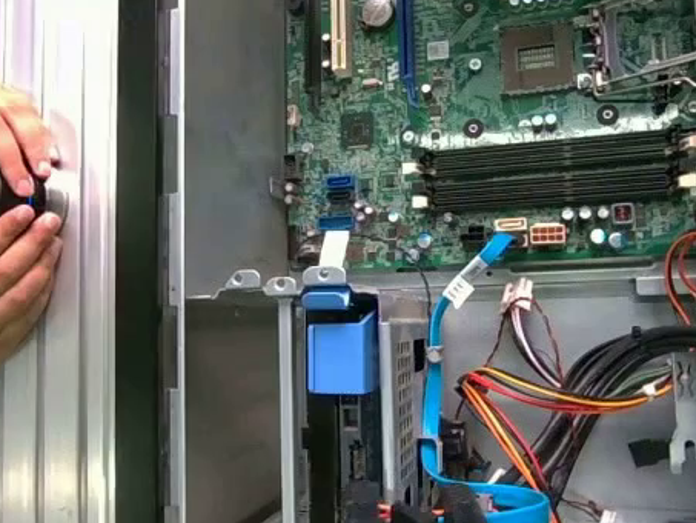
(1) From this vantage point, how far off is point (155, 174) in centimetres?
Solution: 23.8 centimetres
(2) Estimate the true distance between point (202, 125) and point (642, 203). Measure in centimetres.
Solution: 23.6 centimetres
(3) the camera and point (202, 125) less than 20 centimetres apart? Answer yes or no.
Solution: no
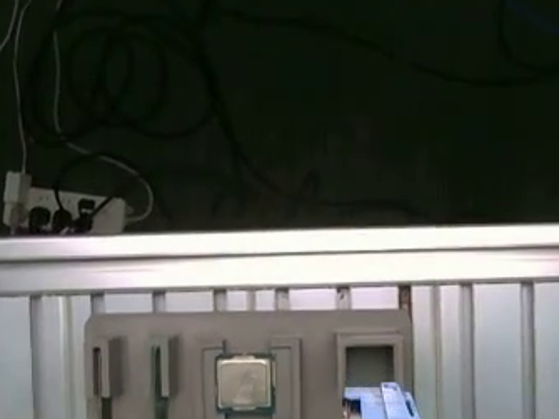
(4) From this vantage point, how far off is the processor chip at (242, 383) in centimetres?
Solution: 40.4 centimetres
(5) Estimate the true distance between point (231, 27) and the processor chip at (242, 383). Measure in centimetres.
Solution: 102.7 centimetres
(6) the camera and point (49, 32) less than 300 centimetres apart? Answer yes or no.
Solution: yes
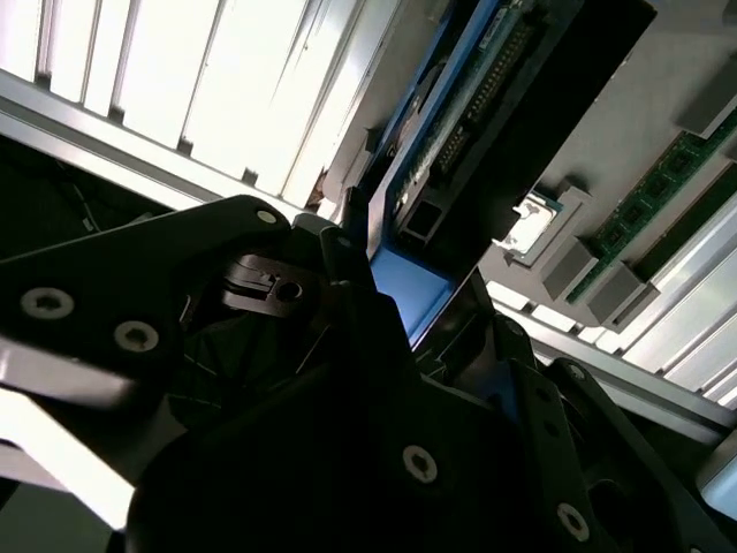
(7) From this vantage point, how far off is the disk at (455, 126) in centimetres?
Solution: 10.2 centimetres
(8) Estimate the true distance between the disk at (455, 126) and point (485, 204). Measure in centimetres.
Solution: 1.9 centimetres
(9) the camera and point (632, 327) less than 50 centimetres apart? Answer yes or no.
Solution: yes
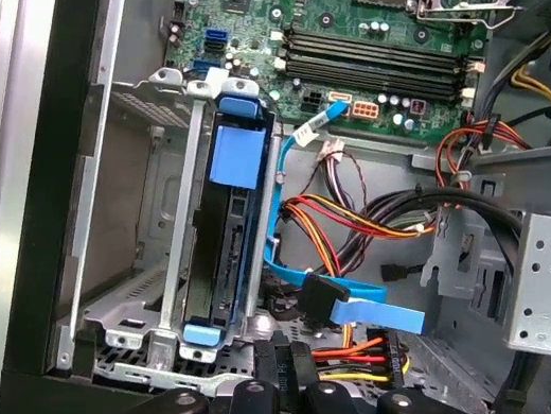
(10) From this vantage point, how far off is the disk at (231, 247) in centimetres?
Solution: 19.5 centimetres
(11) Estimate the true distance between point (105, 234) and the disk at (231, 247). Measure in centimetres.
Solution: 10.6 centimetres
(12) the camera and point (496, 311) less than 16 centimetres apart? Answer yes or no.
Solution: no
